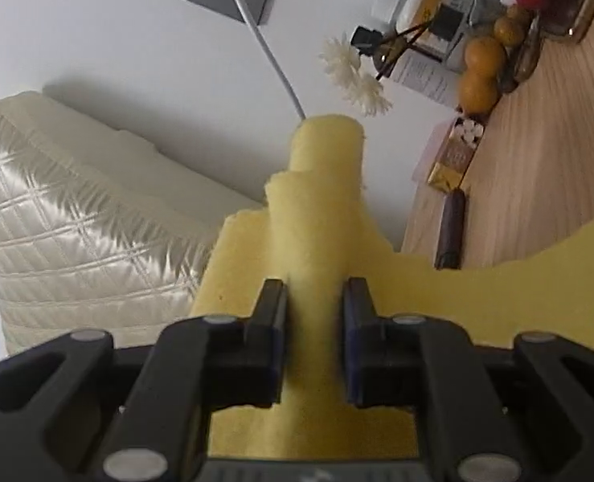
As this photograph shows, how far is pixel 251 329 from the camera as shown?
0.325 feet

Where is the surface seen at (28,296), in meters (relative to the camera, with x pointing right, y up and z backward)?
(-0.341, -0.079, -0.713)

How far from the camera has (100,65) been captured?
23.11 inches

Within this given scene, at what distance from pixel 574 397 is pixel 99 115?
64.2 centimetres

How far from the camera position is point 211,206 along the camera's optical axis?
1.964 ft

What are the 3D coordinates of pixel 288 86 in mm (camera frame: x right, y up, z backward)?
(-8, 141, -533)

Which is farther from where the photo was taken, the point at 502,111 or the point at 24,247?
the point at 24,247

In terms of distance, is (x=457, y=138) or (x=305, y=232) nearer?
(x=305, y=232)

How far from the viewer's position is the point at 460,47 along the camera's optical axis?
0.369 metres

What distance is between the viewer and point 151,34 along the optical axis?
54.4cm

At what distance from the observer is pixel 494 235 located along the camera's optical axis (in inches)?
10.56

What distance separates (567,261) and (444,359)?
8.3 cm

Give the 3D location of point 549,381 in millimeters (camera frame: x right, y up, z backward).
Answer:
(33, -20, -73)

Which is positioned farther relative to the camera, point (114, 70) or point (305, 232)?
point (114, 70)

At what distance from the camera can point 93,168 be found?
1.901 feet

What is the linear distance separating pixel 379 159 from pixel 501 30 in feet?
0.785

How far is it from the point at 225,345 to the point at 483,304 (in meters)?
0.076

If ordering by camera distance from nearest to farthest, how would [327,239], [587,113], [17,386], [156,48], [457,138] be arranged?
[17,386] < [327,239] < [587,113] < [457,138] < [156,48]

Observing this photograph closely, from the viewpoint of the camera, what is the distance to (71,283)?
637 millimetres

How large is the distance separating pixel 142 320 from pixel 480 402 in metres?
0.590

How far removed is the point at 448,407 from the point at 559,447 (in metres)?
0.016

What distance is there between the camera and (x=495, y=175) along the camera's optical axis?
0.308 m

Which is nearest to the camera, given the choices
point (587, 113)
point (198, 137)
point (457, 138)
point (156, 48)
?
point (587, 113)
